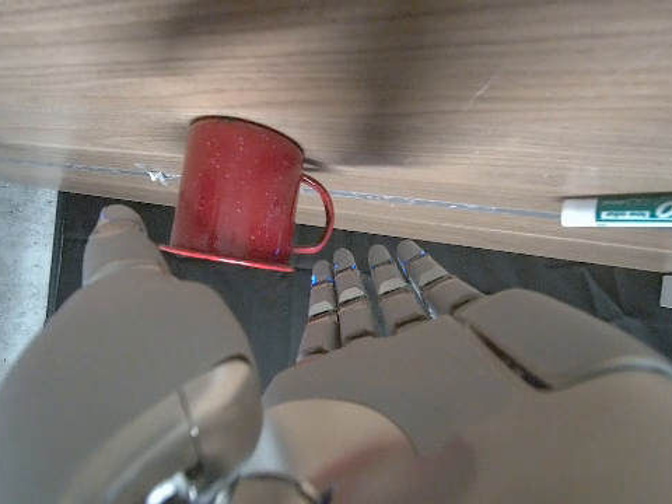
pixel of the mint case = No mint case in this image.
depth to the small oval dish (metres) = Not visible.
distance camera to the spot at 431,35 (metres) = 0.104
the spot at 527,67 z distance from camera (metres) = 0.112
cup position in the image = 240,189
